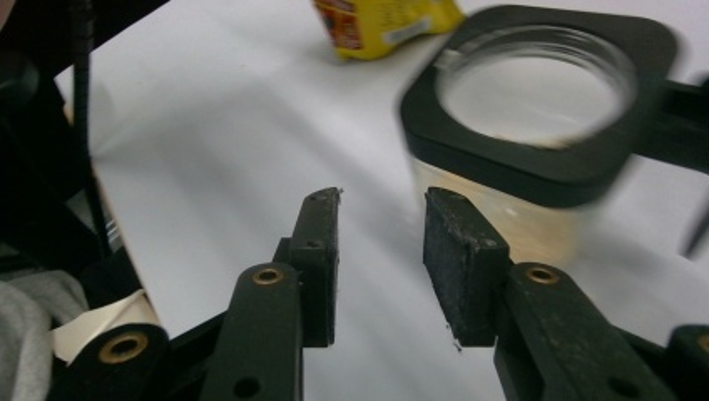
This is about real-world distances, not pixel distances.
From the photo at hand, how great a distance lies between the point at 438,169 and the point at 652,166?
0.451 ft

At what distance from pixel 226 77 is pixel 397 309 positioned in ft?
0.835

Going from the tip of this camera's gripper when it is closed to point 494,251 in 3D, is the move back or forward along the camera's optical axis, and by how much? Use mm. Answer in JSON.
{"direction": "back", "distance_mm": 40}

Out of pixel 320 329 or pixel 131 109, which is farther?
pixel 131 109

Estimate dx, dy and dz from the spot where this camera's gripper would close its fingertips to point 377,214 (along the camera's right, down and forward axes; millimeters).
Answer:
(4, 2, 91)

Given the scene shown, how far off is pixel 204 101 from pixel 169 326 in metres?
0.191

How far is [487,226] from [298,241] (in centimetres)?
4.1

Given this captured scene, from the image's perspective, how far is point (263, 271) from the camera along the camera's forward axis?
0.070 m

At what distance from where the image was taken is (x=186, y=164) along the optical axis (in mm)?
273

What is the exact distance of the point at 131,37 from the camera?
413 millimetres

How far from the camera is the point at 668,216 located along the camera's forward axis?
0.524ft

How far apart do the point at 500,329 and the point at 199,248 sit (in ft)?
0.655

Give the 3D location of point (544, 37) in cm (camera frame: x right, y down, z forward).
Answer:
(6.9, -5.9, 13.1)

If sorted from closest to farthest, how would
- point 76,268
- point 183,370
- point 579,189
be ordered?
point 183,370 → point 579,189 → point 76,268

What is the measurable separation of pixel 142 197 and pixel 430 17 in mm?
243

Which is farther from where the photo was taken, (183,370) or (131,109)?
(131,109)

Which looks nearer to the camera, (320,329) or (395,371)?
(320,329)

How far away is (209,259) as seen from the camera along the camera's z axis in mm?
220

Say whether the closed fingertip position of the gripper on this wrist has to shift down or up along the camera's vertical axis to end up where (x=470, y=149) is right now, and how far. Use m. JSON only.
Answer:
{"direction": "up", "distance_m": 0.022}

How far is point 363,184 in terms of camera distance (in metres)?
0.218

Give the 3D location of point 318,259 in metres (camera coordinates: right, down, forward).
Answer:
(-0.007, 0.012, 0.075)

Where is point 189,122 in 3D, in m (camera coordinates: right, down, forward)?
(-0.135, -0.064, 0.299)

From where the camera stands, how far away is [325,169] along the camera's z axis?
9.13 inches

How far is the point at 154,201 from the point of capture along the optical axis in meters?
0.262

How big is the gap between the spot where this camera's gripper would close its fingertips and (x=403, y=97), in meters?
0.045

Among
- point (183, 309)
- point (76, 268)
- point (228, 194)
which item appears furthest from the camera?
point (76, 268)

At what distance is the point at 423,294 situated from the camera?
17.2 centimetres
